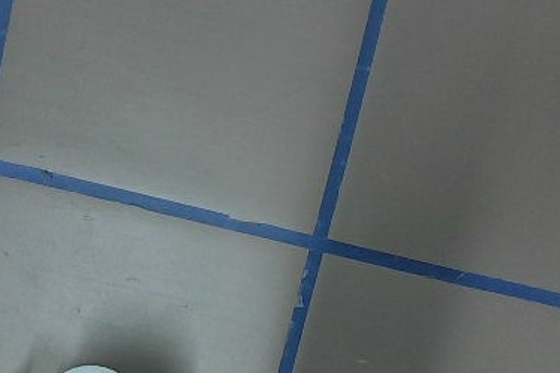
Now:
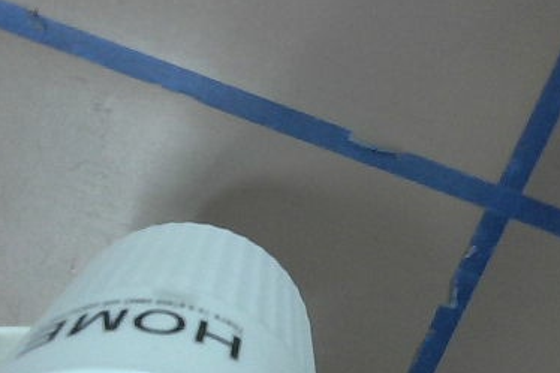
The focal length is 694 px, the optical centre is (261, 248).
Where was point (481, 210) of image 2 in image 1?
[307, 250]
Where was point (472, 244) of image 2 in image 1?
[305, 269]
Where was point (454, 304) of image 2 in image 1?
[301, 305]
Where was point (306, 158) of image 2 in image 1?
[206, 232]
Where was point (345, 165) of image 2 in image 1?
[228, 234]
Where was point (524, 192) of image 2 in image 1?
[328, 237]
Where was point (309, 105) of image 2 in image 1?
[204, 203]
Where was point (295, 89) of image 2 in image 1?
[195, 195]
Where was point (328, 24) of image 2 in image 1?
[208, 160]
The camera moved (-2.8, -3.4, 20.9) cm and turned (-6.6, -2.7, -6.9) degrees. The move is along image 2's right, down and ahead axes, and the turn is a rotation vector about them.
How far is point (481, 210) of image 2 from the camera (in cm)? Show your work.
In image 1: (307, 250)
Lens distortion: small
With the camera's turn undone = (307, 250) rotated by (6.6, 2.7, 6.9) degrees = (345, 177)
Disparity in x = 345 - 481 = -136 px
Pixels from centre = 345 - 261 = 84 px
Depth = (focal length * move right - pixels from centre * move ahead) / disparity = (694 * (-2.8) - 84 * 20.9) / (-136) = (-1943.2 - 1755.6) / (-136) = -3698.8 / (-136) = 27.2 cm
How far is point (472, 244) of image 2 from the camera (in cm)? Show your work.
In image 1: (305, 269)
Lens distortion: small
With the camera's turn undone = (305, 269) rotated by (6.6, 2.7, 6.9) degrees = (340, 196)
Disparity in x = 340 - 472 = -132 px
Pixels from centre = 340 - 261 = 79 px
Depth = (focal length * move right - pixels from centre * move ahead) / disparity = (694 * (-2.8) - 79 * 20.9) / (-132) = (-1943.2 - 1651.1) / (-132) = -3594.3 / (-132) = 27.2 cm
